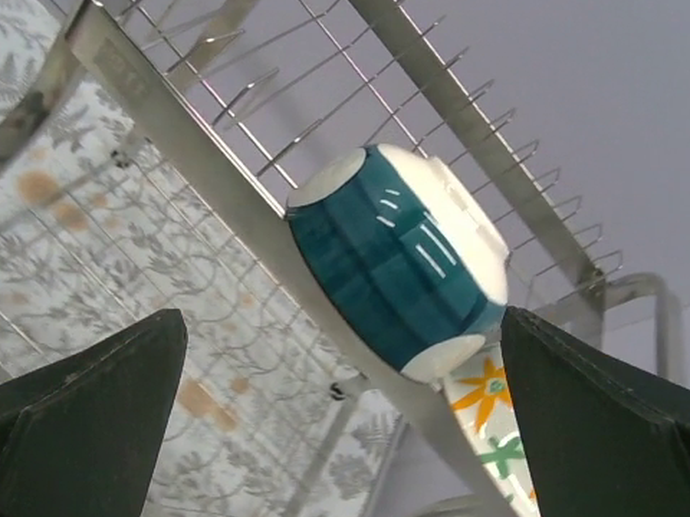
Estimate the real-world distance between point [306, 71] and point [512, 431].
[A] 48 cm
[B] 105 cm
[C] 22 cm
A
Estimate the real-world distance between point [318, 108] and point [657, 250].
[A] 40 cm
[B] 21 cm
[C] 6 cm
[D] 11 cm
A
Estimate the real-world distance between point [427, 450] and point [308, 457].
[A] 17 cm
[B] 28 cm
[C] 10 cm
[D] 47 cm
A
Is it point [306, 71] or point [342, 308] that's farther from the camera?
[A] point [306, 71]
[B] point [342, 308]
A
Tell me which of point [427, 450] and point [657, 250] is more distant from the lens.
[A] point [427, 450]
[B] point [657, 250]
A
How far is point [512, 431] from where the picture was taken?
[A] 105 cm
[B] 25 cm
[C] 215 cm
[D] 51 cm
B
